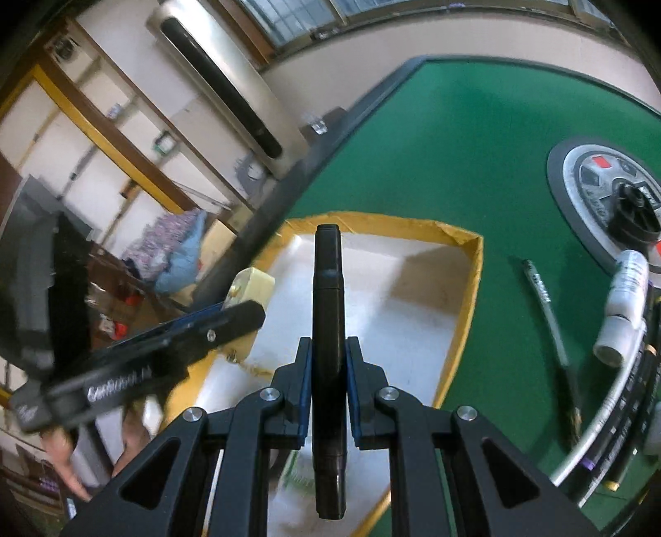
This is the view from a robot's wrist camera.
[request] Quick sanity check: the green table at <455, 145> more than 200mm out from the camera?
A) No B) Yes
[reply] B) Yes
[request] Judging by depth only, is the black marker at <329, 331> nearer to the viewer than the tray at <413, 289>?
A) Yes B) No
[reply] A) Yes
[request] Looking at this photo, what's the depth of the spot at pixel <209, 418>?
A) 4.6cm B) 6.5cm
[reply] B) 6.5cm
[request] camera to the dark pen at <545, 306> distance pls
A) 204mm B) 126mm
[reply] B) 126mm
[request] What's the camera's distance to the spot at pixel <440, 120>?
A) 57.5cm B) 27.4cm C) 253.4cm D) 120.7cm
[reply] B) 27.4cm
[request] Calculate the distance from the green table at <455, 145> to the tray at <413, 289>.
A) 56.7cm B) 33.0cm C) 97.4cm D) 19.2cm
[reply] D) 19.2cm
